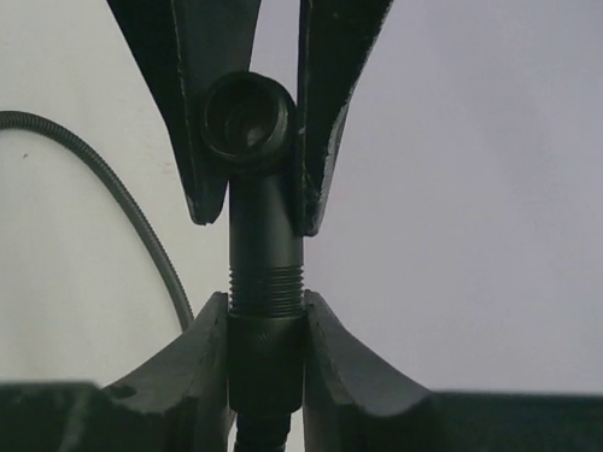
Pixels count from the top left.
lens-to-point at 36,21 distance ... 460 mm
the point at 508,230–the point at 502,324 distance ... 125 mm
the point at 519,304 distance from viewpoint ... 629 mm
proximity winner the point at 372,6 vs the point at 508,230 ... the point at 372,6
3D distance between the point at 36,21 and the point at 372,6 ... 485 mm
